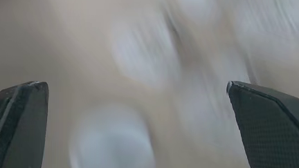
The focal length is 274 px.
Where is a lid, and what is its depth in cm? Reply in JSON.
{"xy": [111, 157], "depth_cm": 22.2}
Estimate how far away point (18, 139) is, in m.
0.07
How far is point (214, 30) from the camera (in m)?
0.28
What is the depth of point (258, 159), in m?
0.08
